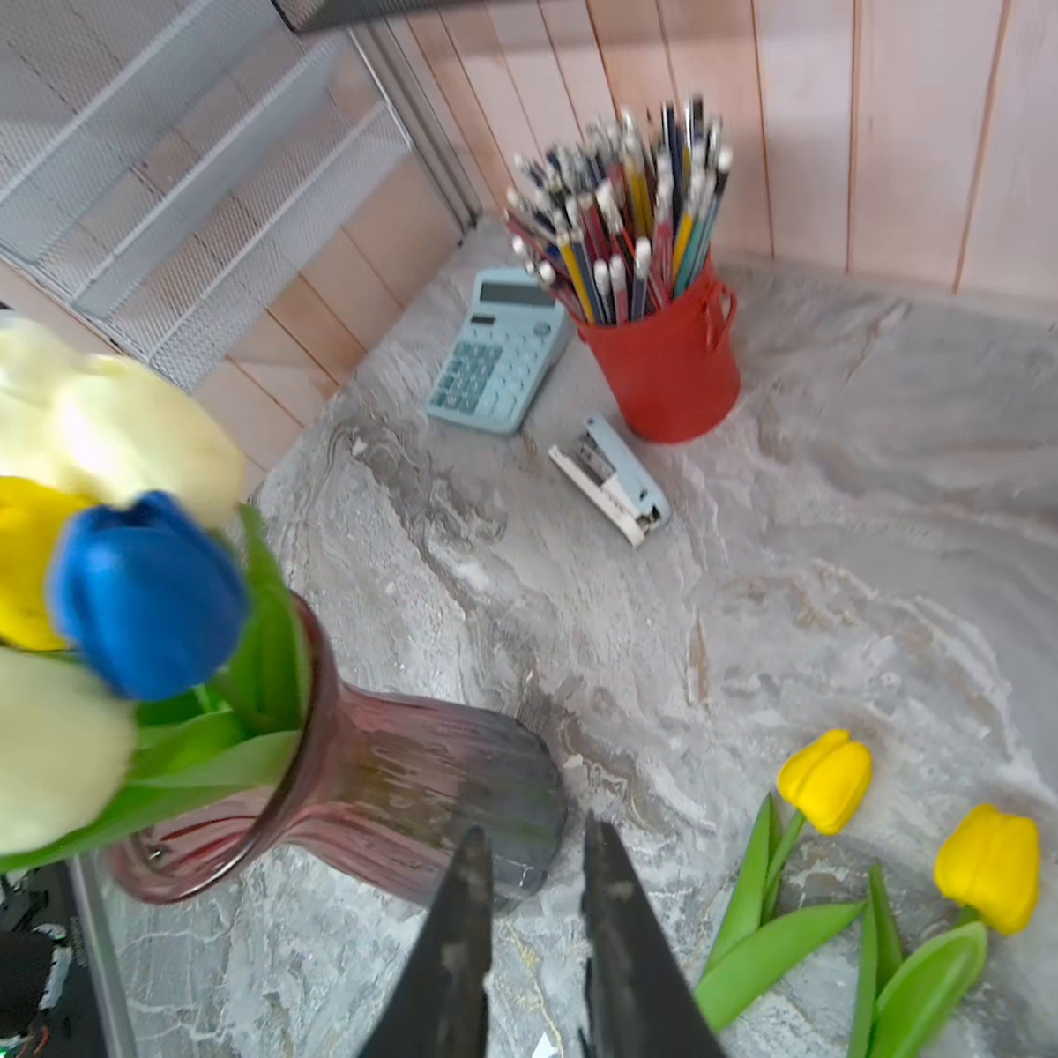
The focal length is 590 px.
Prompt: A rangefinder aimed at the calculator at (516, 332) accidentally measured the yellow flower at (992, 853) instead. Is the resulting reading for the calculator at (516, 332) too high or too low?
1) too high
2) too low
Response: 2)

Prompt: For which would a laser rangefinder at the camera measure a shorter light flight time: the yellow tulip at (821, 780) or the blue tulip at (145, 585)?
1) the yellow tulip
2) the blue tulip
Response: 2)

Prompt: Suppose the yellow tulip at (821, 780) gets carried past the yellow flower at (992, 853) to its far side. Would it go right or left across the image?
1) right
2) left
Response: 1)

Prompt: To set a cup down as far from the blue tulip at (145, 585) as possible, which side of the image should it go on, right or left?
1) left
2) right
Response: 2)

Prompt: In pixel coordinates, is x of the yellow tulip at (821, 780) minus x of the calculator at (516, 332) negative or positive?
1) positive
2) negative
Response: 1)

